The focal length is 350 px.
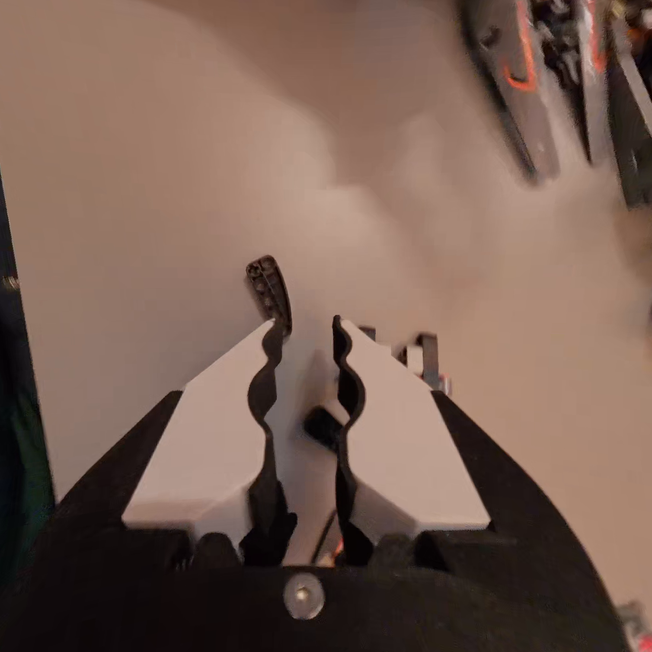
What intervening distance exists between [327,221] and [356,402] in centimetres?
11.4

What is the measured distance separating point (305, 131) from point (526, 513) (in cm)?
18.7

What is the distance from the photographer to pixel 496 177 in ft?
0.651

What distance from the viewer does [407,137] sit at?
19.3 cm

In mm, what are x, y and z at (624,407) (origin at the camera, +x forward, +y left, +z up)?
(197, -163, -46)

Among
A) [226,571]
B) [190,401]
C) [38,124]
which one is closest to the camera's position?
[226,571]

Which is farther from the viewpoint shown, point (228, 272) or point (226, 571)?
point (228, 272)

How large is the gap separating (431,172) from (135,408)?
0.633ft

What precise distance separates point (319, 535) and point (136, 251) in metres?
0.169

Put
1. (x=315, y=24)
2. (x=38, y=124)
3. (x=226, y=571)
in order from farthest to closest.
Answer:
(x=315, y=24)
(x=38, y=124)
(x=226, y=571)

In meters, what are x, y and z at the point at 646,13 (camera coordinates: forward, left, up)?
(0.187, -0.150, 0.146)

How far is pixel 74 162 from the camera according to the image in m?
0.169

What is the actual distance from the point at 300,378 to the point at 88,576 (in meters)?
0.129

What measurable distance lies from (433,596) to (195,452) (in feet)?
0.169

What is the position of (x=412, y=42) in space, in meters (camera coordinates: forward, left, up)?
(0.198, -0.044, 0.146)

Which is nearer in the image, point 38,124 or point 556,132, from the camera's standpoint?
point 38,124

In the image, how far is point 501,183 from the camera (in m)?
0.199

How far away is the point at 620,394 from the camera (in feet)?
0.648

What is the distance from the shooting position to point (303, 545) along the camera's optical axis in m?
0.168

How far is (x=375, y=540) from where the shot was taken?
0.232ft

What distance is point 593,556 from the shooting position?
7.37 inches

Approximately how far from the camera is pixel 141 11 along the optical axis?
0.587 feet

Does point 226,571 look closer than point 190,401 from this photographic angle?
Yes
